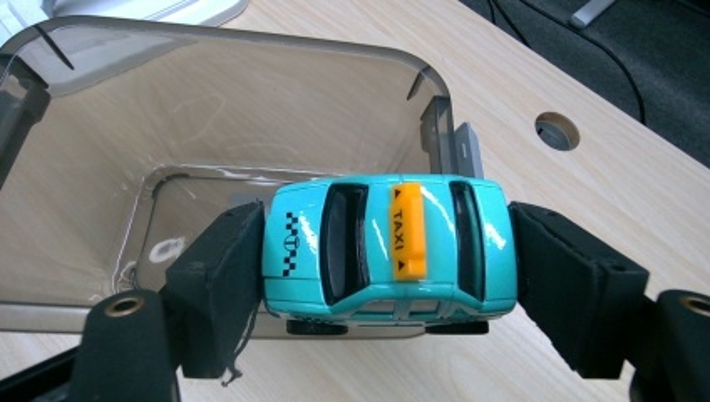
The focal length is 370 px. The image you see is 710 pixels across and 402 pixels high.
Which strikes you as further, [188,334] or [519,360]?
[519,360]

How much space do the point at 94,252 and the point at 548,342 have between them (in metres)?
0.356

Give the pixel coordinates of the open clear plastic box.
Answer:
[210,108]

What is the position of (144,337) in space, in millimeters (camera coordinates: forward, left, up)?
(55, 32, -21)

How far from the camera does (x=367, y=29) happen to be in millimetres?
411

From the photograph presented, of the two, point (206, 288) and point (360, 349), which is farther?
point (360, 349)

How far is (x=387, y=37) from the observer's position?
410mm

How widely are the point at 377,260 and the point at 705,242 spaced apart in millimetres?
429

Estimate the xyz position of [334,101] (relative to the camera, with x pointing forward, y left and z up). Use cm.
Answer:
(25.3, 1.4, 6.9)

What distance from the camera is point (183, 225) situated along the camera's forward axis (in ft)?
0.945

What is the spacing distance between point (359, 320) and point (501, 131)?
0.341m

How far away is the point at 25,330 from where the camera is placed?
0.135m

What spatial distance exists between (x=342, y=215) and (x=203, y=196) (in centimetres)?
24.6

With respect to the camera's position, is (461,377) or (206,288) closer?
(206,288)

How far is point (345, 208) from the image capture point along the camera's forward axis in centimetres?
8.7

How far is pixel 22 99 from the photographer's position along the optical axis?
19.3 centimetres

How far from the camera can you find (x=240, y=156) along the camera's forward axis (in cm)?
31.9

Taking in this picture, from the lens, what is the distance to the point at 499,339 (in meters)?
0.285
